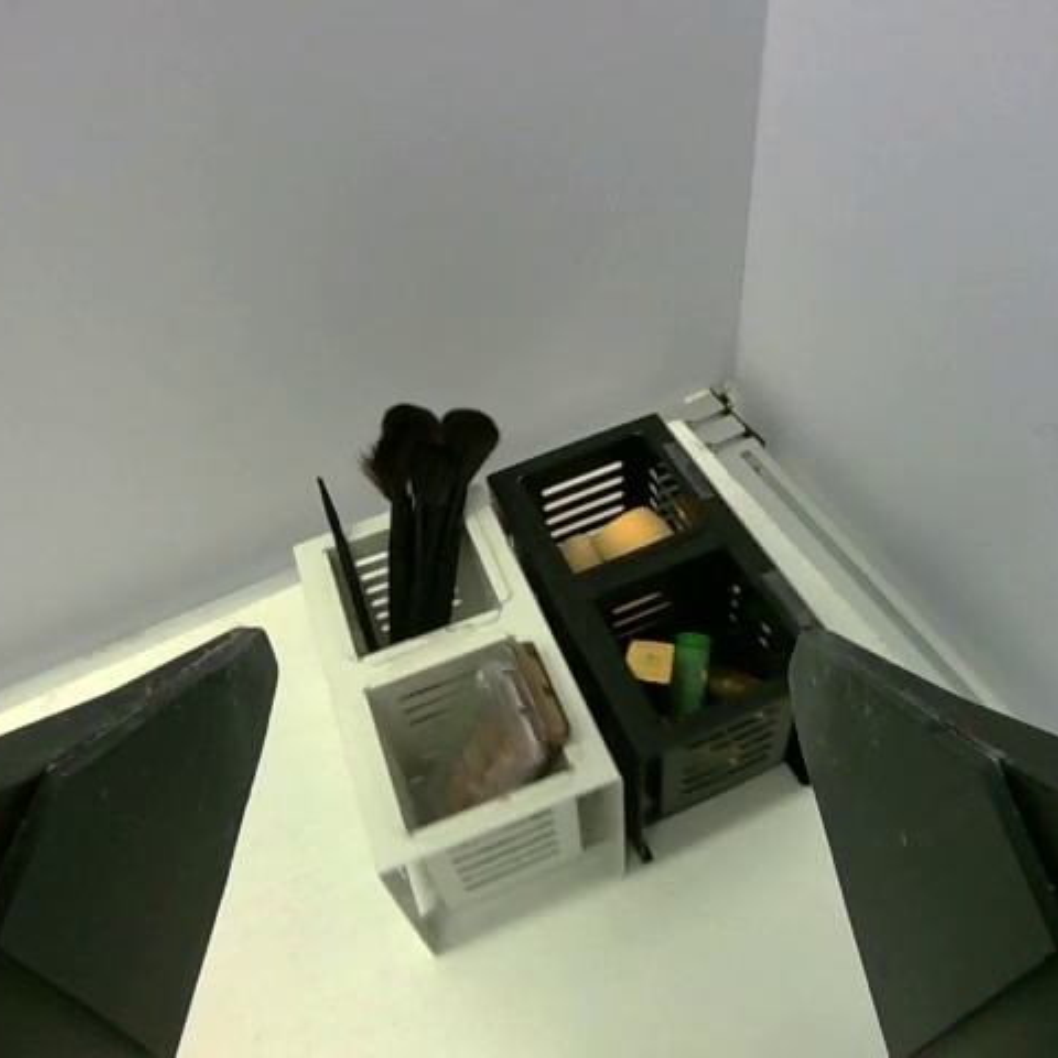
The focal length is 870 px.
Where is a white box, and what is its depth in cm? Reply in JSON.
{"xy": [461, 871], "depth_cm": 38.7}
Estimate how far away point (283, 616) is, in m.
0.593
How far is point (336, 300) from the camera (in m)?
0.514
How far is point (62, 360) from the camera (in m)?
0.466
